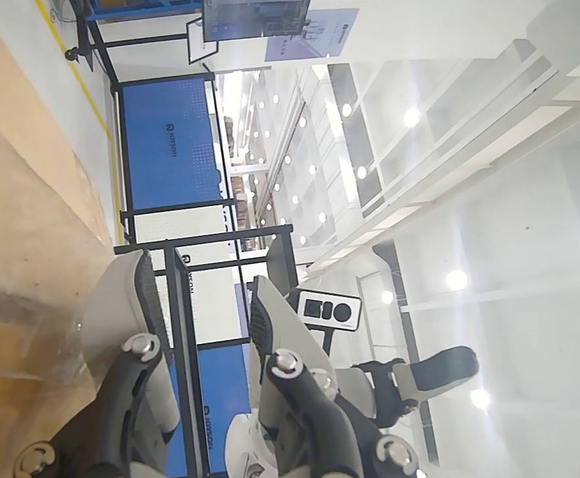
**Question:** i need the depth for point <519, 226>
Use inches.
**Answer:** It's about 298.2in away.

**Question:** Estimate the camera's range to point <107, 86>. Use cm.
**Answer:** Maybe 331.6cm.

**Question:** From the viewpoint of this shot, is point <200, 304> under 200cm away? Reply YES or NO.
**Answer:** NO

